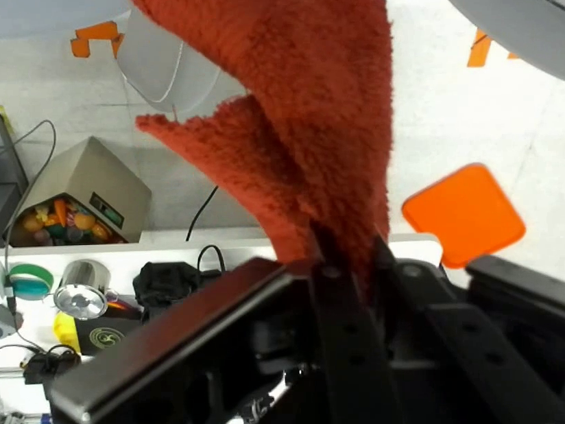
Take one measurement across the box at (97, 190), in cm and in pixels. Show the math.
Real size: about 34.6 cm
Endpoints: (28, 193), (149, 188)
Size in pixels = sqrt((149 - 28)^2 + (193 - 188)^2) = 121 px
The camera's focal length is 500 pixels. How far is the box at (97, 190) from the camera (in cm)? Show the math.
Depth = focal length * real size / size in pixels = 500 * 34.6 / 121 = 143.0 cm
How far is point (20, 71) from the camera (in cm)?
138.7
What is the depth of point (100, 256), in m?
0.953
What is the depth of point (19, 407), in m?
1.260
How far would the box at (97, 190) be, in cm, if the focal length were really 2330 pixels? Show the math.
Depth = focal length * real size / size in pixels = 2330 * 34.6 / 121 = 666.3 cm
